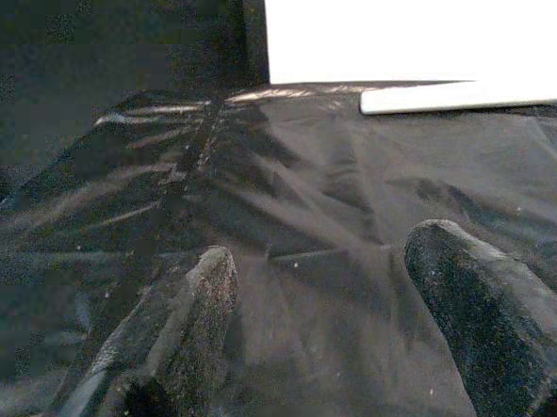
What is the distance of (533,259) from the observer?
0.25 meters

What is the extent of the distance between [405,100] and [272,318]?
0.35 meters

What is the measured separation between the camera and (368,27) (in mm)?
545

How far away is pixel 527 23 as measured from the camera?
0.53m

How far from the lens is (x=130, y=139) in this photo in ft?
1.41

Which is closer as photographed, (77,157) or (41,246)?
(41,246)

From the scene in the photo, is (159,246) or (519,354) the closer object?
(519,354)

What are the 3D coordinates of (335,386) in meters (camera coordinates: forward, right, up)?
(0.186, 0.028, -0.088)

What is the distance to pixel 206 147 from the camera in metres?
0.40

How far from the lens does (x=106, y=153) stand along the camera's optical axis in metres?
0.40

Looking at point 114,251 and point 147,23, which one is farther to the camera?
point 147,23

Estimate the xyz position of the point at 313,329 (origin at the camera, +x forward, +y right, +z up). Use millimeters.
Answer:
(214, 20, -69)

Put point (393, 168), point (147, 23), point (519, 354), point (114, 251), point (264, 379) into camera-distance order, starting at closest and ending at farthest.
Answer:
point (519, 354)
point (264, 379)
point (114, 251)
point (393, 168)
point (147, 23)

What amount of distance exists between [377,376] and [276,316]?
6.4cm

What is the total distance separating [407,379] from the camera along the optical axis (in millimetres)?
187

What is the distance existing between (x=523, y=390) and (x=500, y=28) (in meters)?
0.62

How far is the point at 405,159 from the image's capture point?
36.6cm

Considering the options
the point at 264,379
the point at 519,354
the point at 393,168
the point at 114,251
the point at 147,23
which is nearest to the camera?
the point at 519,354

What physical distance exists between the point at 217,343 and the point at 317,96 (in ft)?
1.56

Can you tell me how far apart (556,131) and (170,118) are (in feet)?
1.45

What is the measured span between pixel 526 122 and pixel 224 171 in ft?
1.13

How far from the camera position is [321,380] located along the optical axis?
18.9cm

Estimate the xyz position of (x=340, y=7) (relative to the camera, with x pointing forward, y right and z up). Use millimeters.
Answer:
(535, 88, 285)
